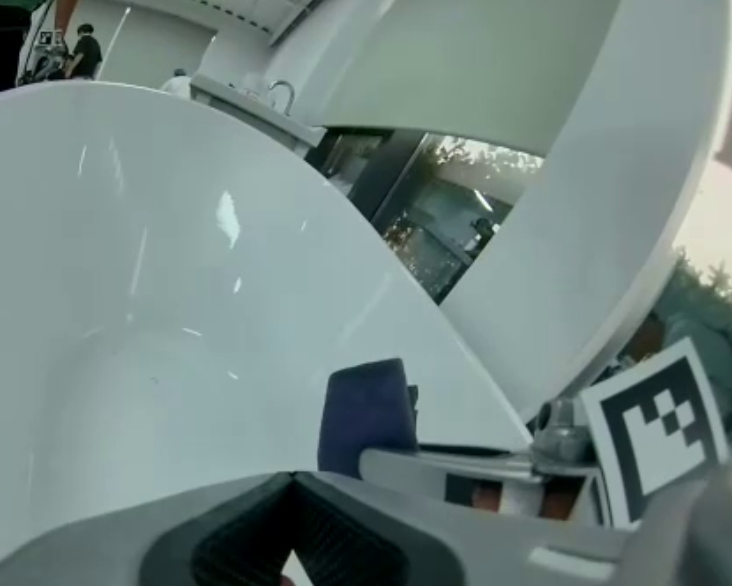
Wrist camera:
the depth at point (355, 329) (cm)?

That's 46.1 centimetres.

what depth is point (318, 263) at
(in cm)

I'd estimate 58.0 centimetres.

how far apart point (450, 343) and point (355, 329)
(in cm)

The distance is about 16.9 centimetres.

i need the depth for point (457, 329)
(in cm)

I'd say 42.5 centimetres.

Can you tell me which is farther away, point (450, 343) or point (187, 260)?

Point (187, 260) sits farther back.

